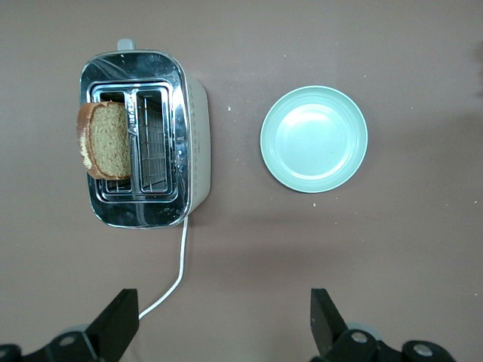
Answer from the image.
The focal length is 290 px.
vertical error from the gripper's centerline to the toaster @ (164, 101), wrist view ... 15.3 cm up
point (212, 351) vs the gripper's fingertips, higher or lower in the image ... lower
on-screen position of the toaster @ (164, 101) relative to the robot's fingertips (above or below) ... above
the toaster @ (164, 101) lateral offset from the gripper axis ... 9.7 cm to the left
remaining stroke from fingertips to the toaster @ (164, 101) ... 24.4 cm
